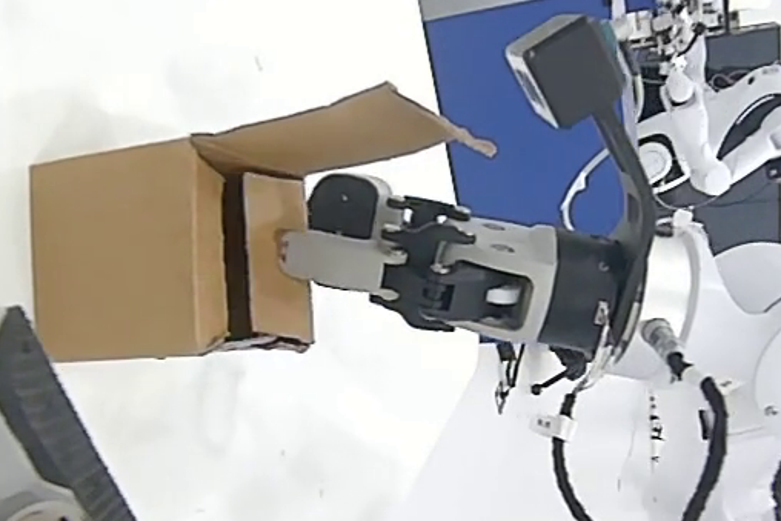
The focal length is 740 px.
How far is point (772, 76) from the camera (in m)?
2.292
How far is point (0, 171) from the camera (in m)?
0.280
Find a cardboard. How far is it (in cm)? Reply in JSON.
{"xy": [156, 249], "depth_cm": 27.9}
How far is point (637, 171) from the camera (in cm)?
30.8
